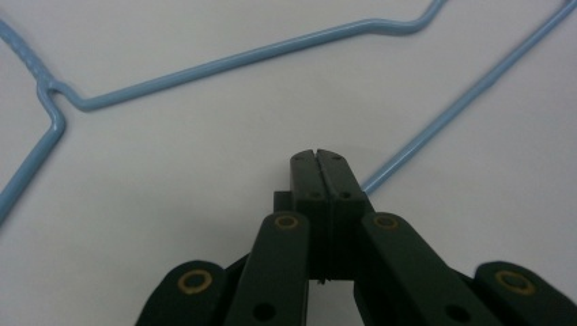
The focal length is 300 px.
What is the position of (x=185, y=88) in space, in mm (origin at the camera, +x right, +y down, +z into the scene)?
(-43, -32, 126)

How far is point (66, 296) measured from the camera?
0.110 m

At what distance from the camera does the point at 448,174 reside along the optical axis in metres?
0.112

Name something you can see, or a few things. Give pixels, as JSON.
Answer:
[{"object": "wire", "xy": [437, 129]}]

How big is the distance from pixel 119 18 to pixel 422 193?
0.496ft

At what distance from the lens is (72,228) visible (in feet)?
0.378

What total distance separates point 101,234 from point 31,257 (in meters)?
0.028

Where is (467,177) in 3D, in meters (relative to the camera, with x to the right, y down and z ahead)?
(0.068, 0.005, 0.111)

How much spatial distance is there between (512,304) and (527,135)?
92 millimetres

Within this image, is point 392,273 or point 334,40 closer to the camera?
point 392,273

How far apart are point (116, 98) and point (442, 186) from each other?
137 mm

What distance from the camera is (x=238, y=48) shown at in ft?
0.418

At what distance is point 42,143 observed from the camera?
12.2 centimetres

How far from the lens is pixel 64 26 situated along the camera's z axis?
5.28 inches

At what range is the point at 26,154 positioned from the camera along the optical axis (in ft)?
0.402

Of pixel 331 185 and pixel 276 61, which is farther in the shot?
pixel 276 61

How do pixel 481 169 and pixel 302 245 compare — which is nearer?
pixel 302 245

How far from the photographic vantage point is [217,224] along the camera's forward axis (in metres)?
0.113
